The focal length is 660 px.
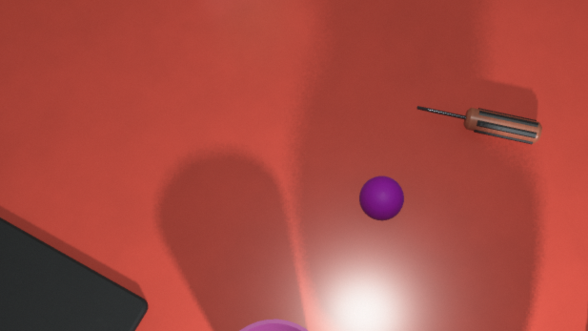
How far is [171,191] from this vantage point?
611 mm

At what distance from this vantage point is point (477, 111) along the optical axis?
1.968 ft

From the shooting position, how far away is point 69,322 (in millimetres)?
569

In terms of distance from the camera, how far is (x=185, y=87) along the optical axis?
64.1cm

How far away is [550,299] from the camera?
0.57 metres

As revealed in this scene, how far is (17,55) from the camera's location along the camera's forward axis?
25.89 inches

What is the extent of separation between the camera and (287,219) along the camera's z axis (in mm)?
599
